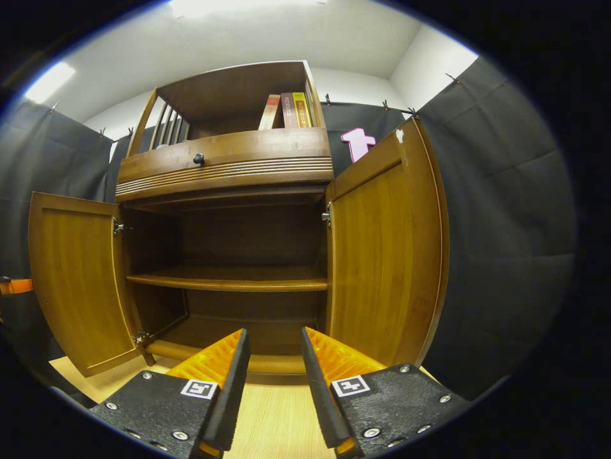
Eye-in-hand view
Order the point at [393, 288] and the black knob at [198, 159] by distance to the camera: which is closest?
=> point at [393, 288]
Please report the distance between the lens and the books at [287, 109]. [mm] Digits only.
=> 607
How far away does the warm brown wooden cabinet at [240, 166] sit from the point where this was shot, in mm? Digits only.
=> 405
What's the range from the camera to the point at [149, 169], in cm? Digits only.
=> 38.9
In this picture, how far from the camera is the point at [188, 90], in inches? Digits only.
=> 22.7
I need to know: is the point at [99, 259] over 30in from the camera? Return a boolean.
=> false
